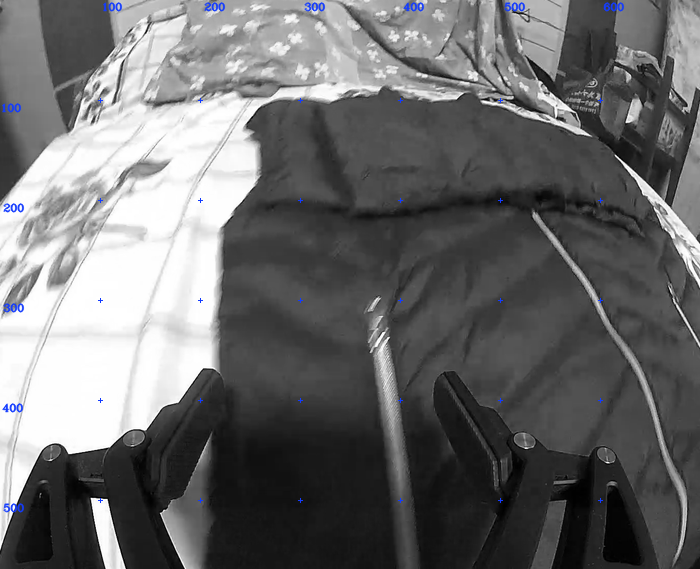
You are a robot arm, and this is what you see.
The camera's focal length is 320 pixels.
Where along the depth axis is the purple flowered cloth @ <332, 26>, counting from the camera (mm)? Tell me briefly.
606mm or so.
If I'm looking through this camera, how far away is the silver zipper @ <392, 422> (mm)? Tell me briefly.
Close to 133mm.
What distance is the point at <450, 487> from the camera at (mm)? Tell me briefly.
Depth: 113mm.
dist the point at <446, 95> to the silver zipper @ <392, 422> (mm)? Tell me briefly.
737mm or so.
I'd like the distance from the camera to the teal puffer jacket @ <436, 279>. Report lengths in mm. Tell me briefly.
Roughly 193mm from the viewpoint.
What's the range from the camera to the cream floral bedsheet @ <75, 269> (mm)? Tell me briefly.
Depth: 207mm.
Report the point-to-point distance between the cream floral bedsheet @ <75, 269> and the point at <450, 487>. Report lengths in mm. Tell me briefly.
approx 325mm
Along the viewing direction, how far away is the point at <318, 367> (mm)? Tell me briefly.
Roughly 149mm.
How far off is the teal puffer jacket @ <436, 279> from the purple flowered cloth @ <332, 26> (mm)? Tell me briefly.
Around 774mm.
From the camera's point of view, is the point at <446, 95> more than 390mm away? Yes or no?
yes
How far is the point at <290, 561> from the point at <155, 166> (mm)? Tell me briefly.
approx 415mm
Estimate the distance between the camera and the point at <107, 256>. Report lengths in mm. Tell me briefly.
Close to 218mm.
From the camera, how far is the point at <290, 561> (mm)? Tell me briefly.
88mm or so.
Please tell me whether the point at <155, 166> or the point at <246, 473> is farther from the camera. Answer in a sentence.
That would be the point at <155, 166>.
